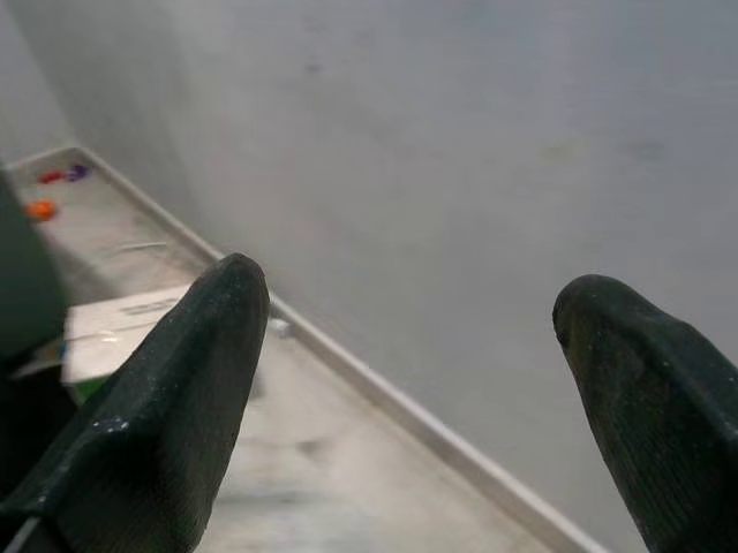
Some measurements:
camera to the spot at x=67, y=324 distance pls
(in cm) 107.4 cm
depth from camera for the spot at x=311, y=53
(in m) 0.570 m
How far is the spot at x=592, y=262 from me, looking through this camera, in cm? 44.8 cm
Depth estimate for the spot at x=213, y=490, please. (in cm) 7.6 cm
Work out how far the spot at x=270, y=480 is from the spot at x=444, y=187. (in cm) 64.7 cm
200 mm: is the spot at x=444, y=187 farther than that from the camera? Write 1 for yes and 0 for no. 1
